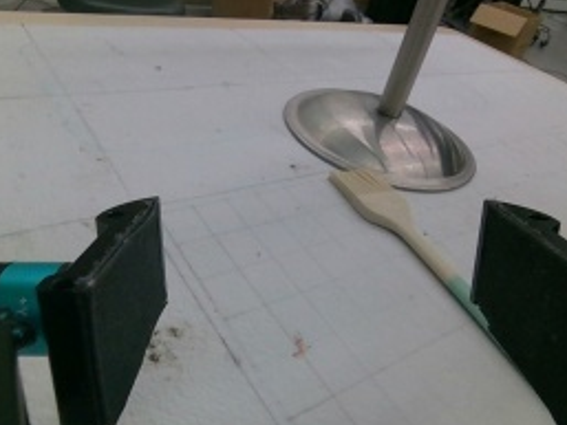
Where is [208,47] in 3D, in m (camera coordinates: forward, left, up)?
(0.441, 0.070, 0.154)

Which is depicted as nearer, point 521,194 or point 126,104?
point 126,104

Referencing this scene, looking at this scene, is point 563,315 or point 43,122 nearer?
point 563,315

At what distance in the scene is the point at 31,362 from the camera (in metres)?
0.165

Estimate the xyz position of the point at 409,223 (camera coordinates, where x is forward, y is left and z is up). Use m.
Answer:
(0.275, -0.072, -0.006)

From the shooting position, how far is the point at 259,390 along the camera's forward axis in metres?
0.175

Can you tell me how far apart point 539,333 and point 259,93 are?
1.077 ft

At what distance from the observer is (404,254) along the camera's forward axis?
0.259 m

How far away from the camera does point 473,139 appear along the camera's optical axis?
407mm

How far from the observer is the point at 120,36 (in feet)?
1.364

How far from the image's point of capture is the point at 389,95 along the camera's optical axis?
34.7cm

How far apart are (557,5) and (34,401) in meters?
4.893

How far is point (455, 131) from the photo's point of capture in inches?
16.25

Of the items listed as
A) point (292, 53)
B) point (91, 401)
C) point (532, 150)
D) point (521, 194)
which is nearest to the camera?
point (91, 401)

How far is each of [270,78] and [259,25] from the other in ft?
0.492

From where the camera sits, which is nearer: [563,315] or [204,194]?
[563,315]

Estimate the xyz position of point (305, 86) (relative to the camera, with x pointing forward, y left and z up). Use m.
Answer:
(0.415, -0.019, 0.109)

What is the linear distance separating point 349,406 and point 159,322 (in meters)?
0.079

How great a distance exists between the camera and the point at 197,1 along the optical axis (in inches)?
100.25

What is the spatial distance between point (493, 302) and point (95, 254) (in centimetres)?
7.6

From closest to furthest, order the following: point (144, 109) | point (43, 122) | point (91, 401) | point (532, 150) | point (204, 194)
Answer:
point (91, 401) → point (204, 194) → point (43, 122) → point (144, 109) → point (532, 150)

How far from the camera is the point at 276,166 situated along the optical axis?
301 mm

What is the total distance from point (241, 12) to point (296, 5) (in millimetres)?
461
